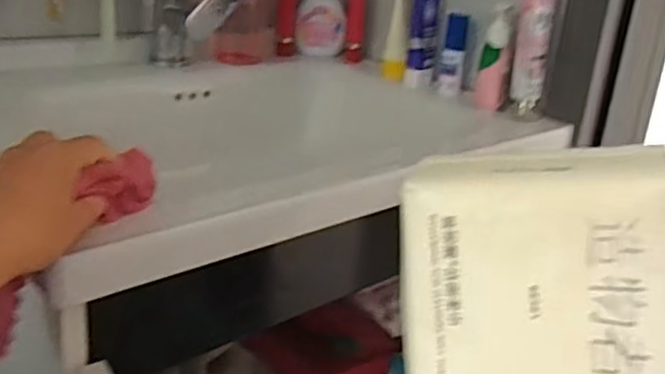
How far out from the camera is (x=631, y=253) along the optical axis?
243 millimetres

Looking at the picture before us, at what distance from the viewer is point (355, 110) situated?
92.0 cm

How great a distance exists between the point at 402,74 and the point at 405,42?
0.046 meters

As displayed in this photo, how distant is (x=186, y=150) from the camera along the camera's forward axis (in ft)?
2.826

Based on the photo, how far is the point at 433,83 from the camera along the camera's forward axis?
0.889 meters

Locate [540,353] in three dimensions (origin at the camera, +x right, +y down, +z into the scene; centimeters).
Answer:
(8.0, 6.3, 26.0)

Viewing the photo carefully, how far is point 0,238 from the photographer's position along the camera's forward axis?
0.343m

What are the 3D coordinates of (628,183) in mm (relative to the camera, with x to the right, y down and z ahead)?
(108, -2, 242)

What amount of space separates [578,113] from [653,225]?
555 mm

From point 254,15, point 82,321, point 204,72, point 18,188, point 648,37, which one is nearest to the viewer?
point 18,188

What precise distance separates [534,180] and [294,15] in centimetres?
79.6

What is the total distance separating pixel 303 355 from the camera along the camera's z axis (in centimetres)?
88.0

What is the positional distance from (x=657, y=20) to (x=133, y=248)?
0.679m

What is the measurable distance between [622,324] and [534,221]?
4.7 cm

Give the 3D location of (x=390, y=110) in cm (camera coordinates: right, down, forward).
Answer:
(8.1, -10.9, 91.1)

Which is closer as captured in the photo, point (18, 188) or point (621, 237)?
point (621, 237)

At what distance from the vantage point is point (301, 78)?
0.905m

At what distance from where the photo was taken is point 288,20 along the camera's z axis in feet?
3.239

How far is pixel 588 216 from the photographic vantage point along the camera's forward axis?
0.247 meters

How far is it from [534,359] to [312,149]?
688mm

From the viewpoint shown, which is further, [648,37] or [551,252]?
[648,37]

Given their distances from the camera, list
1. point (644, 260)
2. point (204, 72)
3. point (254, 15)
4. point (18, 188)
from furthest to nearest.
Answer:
point (254, 15), point (204, 72), point (18, 188), point (644, 260)

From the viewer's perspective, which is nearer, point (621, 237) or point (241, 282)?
point (621, 237)
